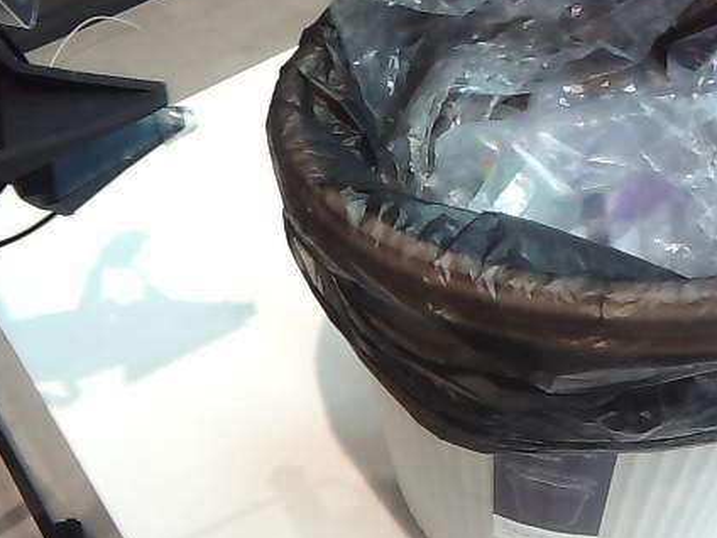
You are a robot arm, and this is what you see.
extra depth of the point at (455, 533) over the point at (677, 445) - 12.2 centimeters
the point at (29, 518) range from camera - 135.6 centimeters
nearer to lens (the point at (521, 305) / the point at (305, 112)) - the point at (521, 305)
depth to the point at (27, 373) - 55.7 centimeters
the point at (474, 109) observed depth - 32.3 centimeters
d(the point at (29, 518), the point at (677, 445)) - 135.5 centimeters
